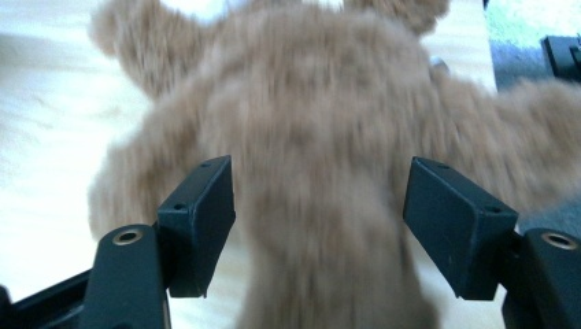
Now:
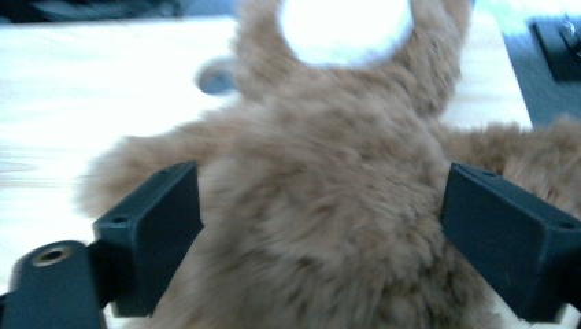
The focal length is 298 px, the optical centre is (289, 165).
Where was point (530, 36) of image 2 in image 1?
[541, 50]
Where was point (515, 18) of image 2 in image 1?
[531, 36]
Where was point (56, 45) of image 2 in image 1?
out of view
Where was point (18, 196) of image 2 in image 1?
[73, 77]
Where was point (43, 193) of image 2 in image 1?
[92, 77]
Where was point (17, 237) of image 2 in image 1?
[70, 103]
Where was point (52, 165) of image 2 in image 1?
[101, 59]
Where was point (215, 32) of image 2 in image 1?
out of view
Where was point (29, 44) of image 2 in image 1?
out of view
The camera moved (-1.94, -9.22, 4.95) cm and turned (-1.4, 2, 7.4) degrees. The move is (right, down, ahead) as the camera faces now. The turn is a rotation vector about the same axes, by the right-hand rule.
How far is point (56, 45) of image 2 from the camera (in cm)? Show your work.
Match in image 1: out of view, so can't triangulate
Depth ≈ 33.3 cm
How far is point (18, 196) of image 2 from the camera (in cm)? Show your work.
Match in image 1: (73, 77)
Lens distortion: small
Corrected for the turn = (73, 77) rotated by (1.4, -2, -7.4) degrees = (45, 97)
Shift in y = 97 − 196 = -99 px
Pixels from centre = 97 − 165 = -68 px
Depth = (focal length × move down − pixels from centre × move ahead) ÷ shift = (298 × (-9.22) − (-68) × 4.95) ÷ (-99) = (-2747.56 − (-336.6)) ÷ (-99) = -2410.96 ÷ (-99) = 24.4 cm
